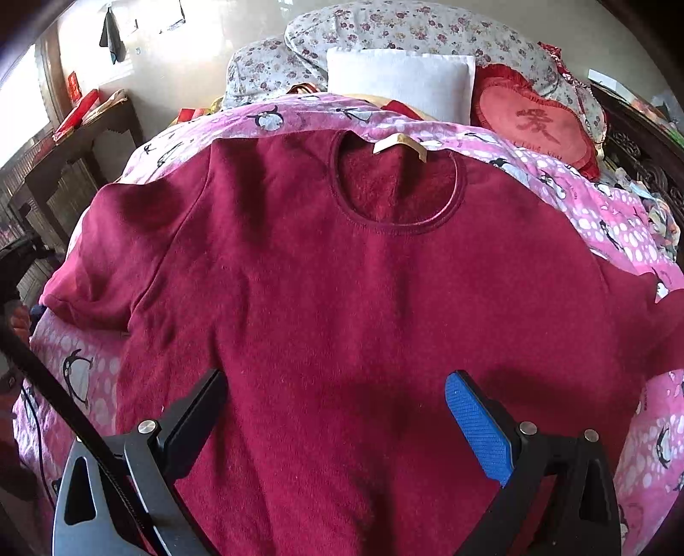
Q1. Point to a white pillow, then give the depth in meters. If it isn't there, say 'n/a'.
A1. (402,81), 0.46m

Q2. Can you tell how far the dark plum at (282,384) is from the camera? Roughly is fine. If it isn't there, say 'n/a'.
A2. n/a

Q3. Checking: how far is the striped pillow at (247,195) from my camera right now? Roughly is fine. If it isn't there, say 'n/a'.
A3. n/a

Q4. Any dark red sweater in view?
A4. Yes.

